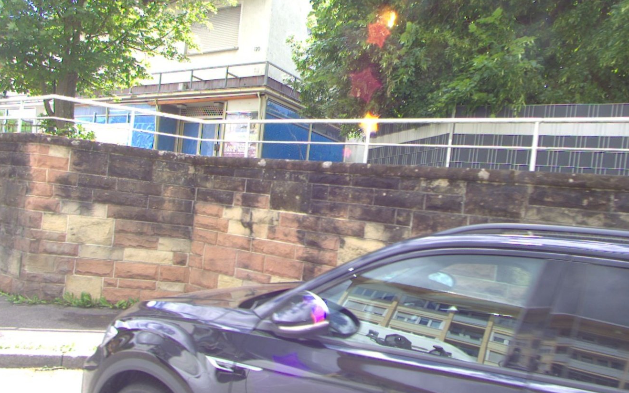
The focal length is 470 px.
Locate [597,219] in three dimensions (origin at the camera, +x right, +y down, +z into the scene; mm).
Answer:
(2160, 174, 3543)

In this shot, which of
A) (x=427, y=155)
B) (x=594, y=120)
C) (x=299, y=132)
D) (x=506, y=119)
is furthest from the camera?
(x=299, y=132)

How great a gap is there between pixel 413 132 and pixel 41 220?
545 centimetres

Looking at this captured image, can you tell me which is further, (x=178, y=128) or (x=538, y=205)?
(x=178, y=128)

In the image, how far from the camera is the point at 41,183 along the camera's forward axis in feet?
17.8

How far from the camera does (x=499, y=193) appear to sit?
387 centimetres

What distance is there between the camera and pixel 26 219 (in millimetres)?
5452

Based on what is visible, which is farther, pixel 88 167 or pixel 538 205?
pixel 88 167

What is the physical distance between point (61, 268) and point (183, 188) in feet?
5.29

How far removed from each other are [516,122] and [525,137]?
2.71 m

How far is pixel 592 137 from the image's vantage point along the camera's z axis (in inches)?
238

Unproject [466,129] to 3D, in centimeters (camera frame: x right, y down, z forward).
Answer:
(223, -93, 690)

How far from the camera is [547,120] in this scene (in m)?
3.93

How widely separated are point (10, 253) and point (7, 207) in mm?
537

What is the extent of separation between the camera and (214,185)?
5.63 m

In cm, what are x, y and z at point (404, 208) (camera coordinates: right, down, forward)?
(83, 11, 434)

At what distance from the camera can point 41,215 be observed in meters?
5.40

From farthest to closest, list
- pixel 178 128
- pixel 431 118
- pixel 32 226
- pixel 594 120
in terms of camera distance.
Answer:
pixel 178 128
pixel 32 226
pixel 431 118
pixel 594 120

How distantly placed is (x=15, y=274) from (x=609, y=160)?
731cm

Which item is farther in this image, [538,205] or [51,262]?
[51,262]

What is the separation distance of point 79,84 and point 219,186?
759 centimetres

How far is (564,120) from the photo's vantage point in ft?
12.6

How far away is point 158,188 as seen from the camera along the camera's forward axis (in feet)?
18.7
